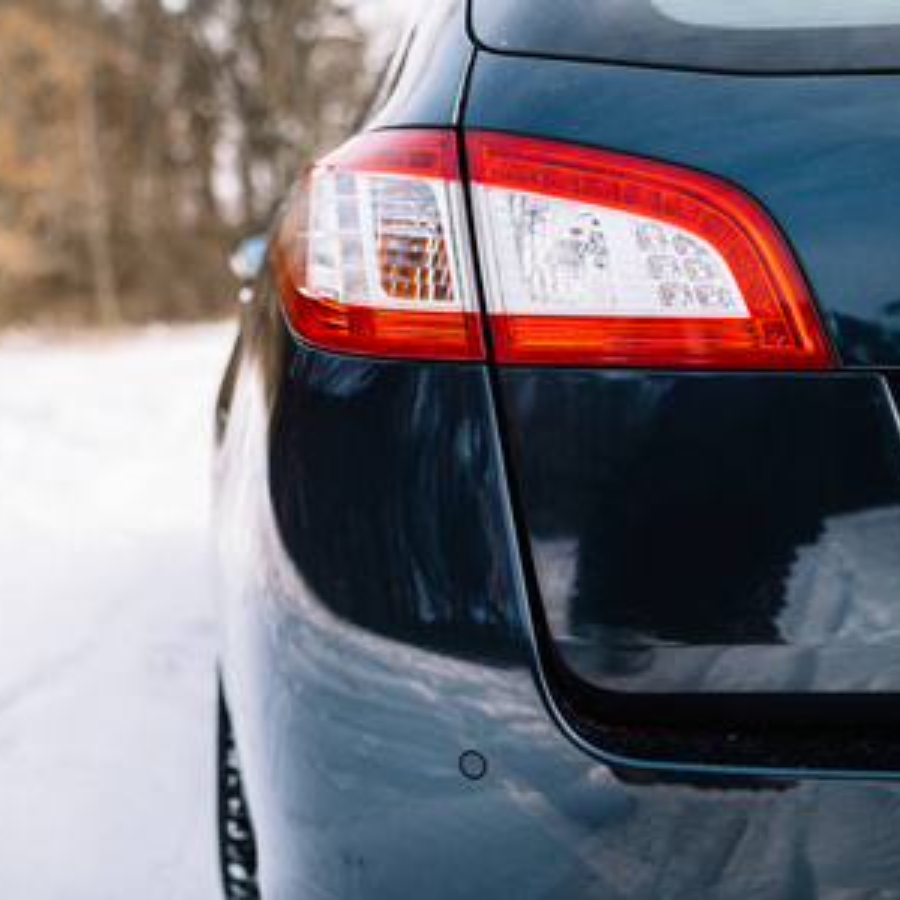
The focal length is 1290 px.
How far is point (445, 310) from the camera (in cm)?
119.2
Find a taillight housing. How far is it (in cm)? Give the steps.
Position in the image: (538, 259)
Edges: (280, 229), (808, 295)
Size in the image = √((808 - 280)² + (295 - 229)²) = 532 px
Actual size ≈ 49.0 cm
Distance = focal length × actual size / size in the image = 1290 × 49.0 / 532 = 118.8 cm
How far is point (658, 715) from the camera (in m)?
1.182
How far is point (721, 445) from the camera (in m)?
1.175
